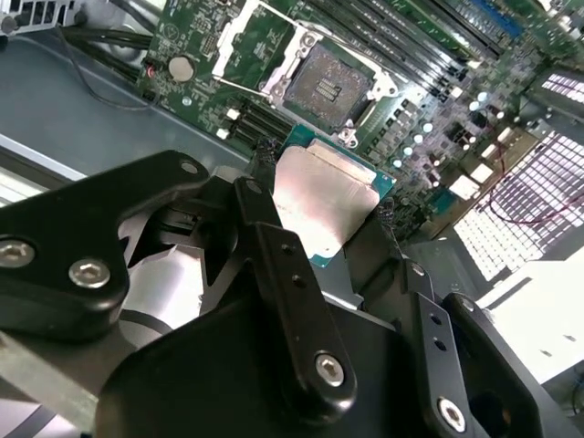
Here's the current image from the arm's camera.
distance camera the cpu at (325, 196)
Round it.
0.14 meters
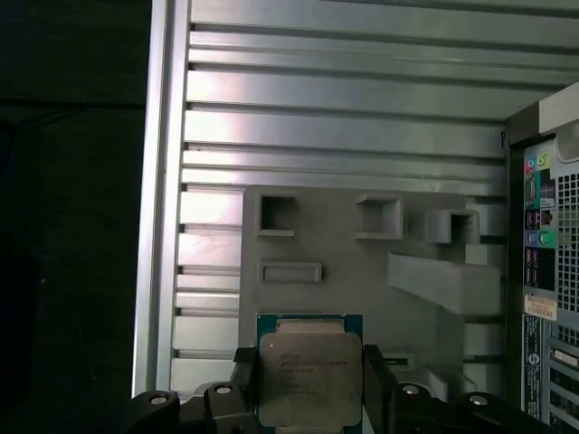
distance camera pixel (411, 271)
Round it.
0.30 meters
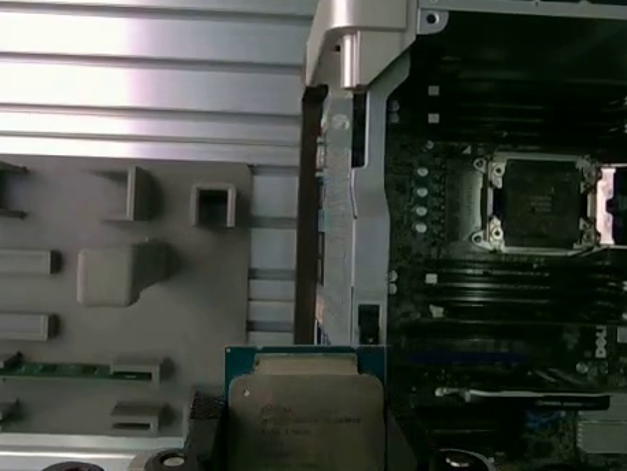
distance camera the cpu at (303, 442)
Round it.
0.15 meters
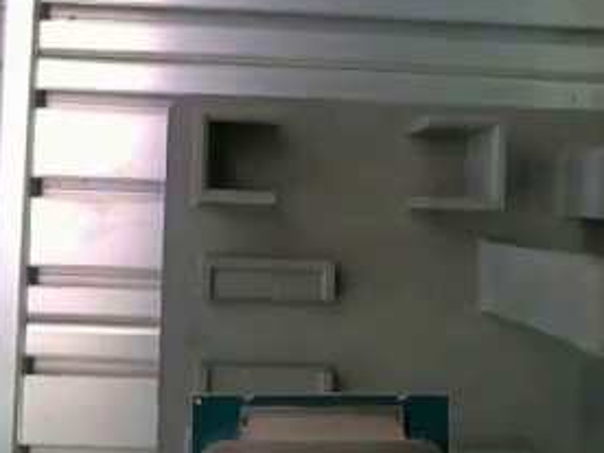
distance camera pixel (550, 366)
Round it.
0.40 meters
